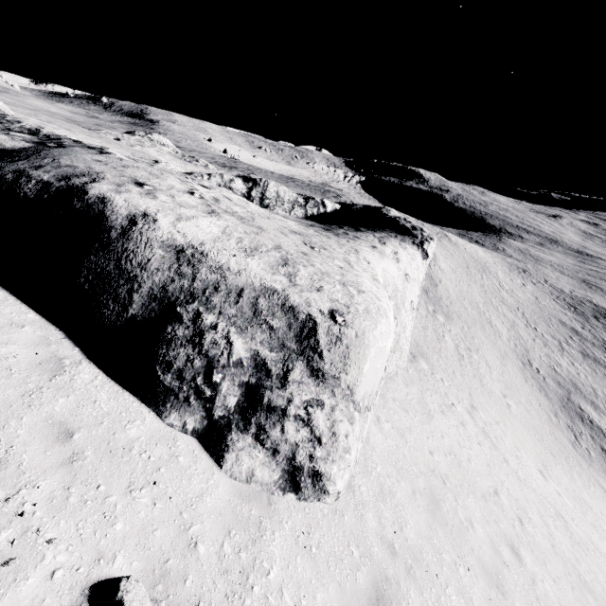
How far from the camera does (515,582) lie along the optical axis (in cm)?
753

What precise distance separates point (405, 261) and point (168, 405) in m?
14.3

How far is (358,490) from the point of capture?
6867 millimetres

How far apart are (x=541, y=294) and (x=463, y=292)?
28.1 m

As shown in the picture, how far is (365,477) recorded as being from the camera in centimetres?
739

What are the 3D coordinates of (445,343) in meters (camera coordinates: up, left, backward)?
(-3.64, -12.90, -27.42)

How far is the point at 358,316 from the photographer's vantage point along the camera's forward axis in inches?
291

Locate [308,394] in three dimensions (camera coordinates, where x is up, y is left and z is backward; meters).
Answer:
(-1.90, -0.11, -6.30)

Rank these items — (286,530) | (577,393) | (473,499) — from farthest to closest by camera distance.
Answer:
(577,393) > (473,499) > (286,530)

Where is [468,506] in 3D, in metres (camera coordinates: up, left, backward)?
(-6.21, -5.05, -9.27)

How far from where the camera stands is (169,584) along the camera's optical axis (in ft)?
12.0

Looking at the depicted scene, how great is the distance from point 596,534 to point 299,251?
21.2m

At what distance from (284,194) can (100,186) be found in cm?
1540

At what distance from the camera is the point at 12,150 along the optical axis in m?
7.57

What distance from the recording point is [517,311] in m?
44.3

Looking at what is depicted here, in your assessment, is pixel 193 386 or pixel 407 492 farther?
pixel 407 492

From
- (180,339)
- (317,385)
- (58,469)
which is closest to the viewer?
(58,469)

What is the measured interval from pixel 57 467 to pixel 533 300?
63.5 m

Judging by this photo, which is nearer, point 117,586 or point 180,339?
point 117,586

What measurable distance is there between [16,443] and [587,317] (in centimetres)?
7238

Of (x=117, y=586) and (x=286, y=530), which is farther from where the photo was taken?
(x=286, y=530)

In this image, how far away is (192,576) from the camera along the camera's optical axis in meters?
3.85

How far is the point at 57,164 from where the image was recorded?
7.23 meters
